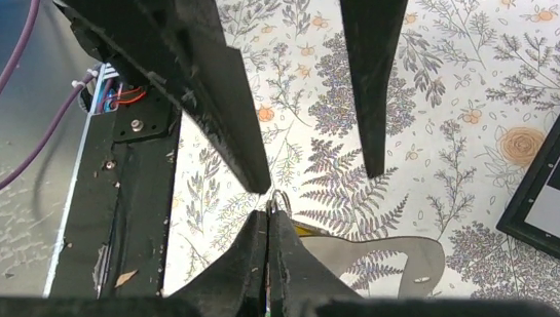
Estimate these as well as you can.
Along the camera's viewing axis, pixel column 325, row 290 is 8.1 centimetres out.
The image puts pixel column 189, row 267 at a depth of 41.2 centimetres.
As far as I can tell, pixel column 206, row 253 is 41.4 centimetres from the camera.
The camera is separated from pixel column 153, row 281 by 41.3 centimetres.
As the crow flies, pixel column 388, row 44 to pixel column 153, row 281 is 36.1 centimetres.
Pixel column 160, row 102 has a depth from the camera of 52.1 centimetres.
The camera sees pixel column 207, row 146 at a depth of 47.8 centimetres.
